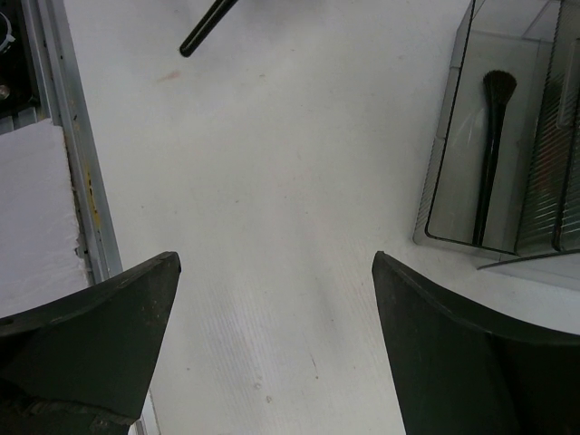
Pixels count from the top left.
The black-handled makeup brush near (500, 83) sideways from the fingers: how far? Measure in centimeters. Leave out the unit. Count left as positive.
-21.3
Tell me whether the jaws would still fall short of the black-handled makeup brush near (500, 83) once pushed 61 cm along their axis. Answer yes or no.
no
